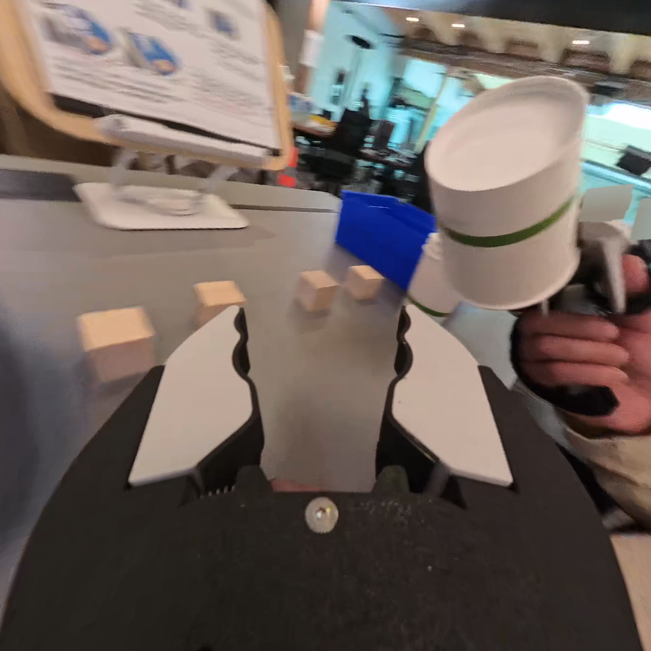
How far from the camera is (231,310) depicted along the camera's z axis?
11.7 centimetres

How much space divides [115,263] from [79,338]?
12.7cm

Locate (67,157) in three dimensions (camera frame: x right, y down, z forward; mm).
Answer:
(-1186, -773, 1254)

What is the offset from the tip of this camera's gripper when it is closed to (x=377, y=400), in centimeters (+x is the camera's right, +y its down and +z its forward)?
(5.4, 8.7, 13.8)

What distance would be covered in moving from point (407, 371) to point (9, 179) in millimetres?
610

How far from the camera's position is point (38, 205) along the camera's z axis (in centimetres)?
36.5

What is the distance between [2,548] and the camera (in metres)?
0.13

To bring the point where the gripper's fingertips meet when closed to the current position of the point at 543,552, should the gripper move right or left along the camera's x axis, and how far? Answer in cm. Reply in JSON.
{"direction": "right", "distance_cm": 3.9}

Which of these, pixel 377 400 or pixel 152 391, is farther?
pixel 377 400

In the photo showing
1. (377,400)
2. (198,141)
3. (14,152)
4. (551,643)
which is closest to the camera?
(551,643)

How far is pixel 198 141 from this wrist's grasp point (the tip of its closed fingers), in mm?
343

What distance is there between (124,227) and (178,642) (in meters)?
0.47

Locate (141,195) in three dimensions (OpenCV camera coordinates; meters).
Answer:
(-0.312, -0.220, 0.464)

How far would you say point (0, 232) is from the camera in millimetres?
303

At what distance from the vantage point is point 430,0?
364.7 centimetres

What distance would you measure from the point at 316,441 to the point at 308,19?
23.937 ft

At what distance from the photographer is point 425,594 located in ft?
0.13

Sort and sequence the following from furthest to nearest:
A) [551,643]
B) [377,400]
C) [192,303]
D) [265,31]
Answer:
[265,31] > [192,303] > [377,400] > [551,643]

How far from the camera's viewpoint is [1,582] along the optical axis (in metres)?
0.12

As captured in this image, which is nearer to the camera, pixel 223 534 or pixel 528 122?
pixel 223 534

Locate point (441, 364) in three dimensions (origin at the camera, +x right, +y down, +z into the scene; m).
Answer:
(0.038, 0.013, 0.089)

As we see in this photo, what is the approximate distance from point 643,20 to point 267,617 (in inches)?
191.22

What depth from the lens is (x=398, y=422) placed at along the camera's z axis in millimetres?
70

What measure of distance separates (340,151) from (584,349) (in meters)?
3.24

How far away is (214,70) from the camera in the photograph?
0.37m

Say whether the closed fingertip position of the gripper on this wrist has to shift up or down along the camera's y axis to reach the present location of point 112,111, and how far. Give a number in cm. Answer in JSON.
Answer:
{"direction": "up", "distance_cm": 22.3}
